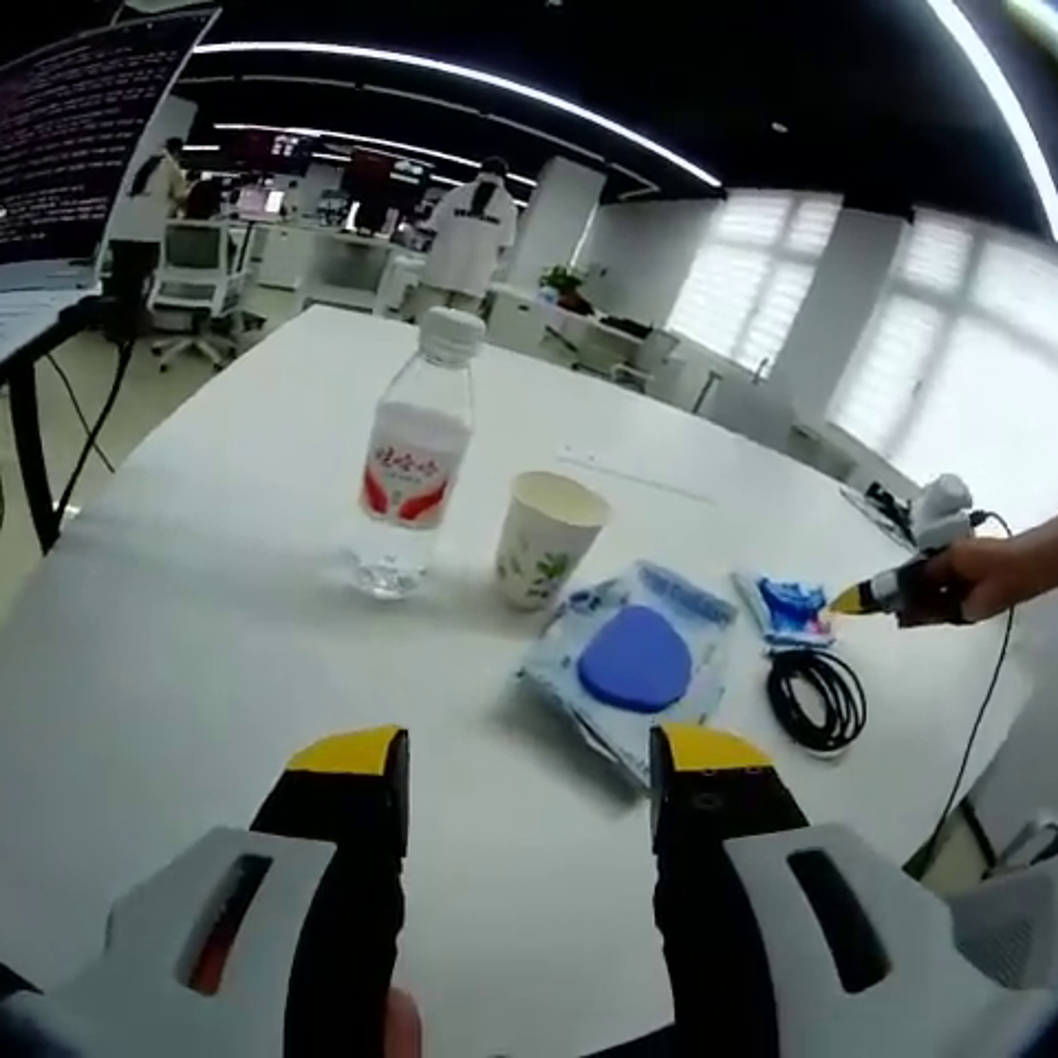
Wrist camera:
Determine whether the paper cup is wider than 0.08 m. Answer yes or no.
no
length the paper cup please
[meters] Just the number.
0.097
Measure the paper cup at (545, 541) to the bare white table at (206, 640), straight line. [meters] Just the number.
0.214
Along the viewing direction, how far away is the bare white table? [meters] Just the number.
0.206
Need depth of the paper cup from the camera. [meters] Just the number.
0.294
